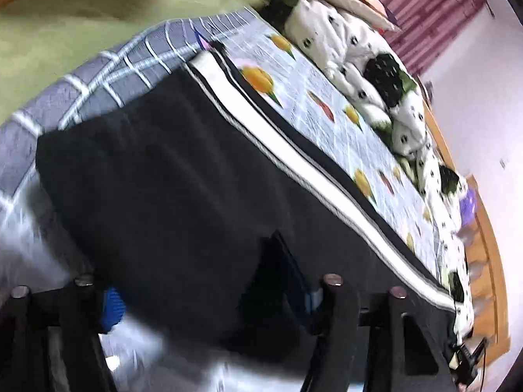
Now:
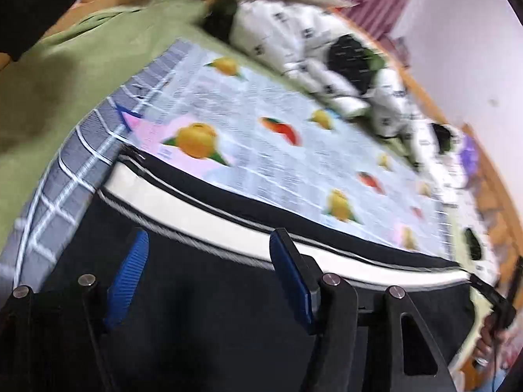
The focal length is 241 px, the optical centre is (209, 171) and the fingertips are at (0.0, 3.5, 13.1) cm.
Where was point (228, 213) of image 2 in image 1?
[286, 136]
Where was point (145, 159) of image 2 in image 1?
[227, 58]
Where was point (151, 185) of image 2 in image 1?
[228, 82]
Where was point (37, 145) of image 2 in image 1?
[120, 24]
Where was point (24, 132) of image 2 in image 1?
[108, 13]
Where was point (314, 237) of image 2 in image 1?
[349, 188]
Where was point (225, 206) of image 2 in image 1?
[284, 129]
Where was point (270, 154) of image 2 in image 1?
[313, 116]
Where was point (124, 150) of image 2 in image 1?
[211, 45]
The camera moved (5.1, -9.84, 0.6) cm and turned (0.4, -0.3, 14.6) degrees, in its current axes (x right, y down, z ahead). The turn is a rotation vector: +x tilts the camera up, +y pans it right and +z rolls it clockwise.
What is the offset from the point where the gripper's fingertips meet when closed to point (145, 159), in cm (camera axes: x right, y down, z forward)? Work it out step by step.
Match in image 1: (227, 58)
Lens distortion: too large to triangulate
Estimated depth ≈ 22.1 cm
Right of the camera ≈ -6.1 cm
Down from the camera ≈ -1.2 cm
From the fingertips = (right, down, depth) − fingertips = (-6.1, -1.2, 22.1) − (0.0, 3.5, 13.1) = (-6.1, -4.7, 9.0) cm
Between the fingers? no
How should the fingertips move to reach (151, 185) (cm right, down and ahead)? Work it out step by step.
Match in image 1: (228, 82)
Lens distortion: small
Without the rotation = (228, 82) rotated by (-0.4, 0.3, -14.6) degrees = (206, 82)
Parallax in y = 82 − 185 = -103 px
Pixels from centre = 82 − 171 = -89 px
Depth = (focal length × move down − pixels from centre × move ahead) / parallax = (241 × (-9.84) − (-89) × 0.6) / (-103) = (-2371.44 − (-53.4)) / (-103) = -2318.04 / (-103) = 22.5 cm
Right of the camera = (x − centre x) × depth / focal length = (151 − 209) × 22.5 / 241 = -5.4 cm
Down from the camera = (y − centre y) × depth / focal length = (185 − 171) × 22.5 / 241 = 1.3 cm
From the fingertips = (right, down, depth) − fingertips = (-5.4, 1.3, 22.5) − (0.0, 3.5, 13.1) = (-5.4, -2.2, 9.4) cm
Between the fingers? no
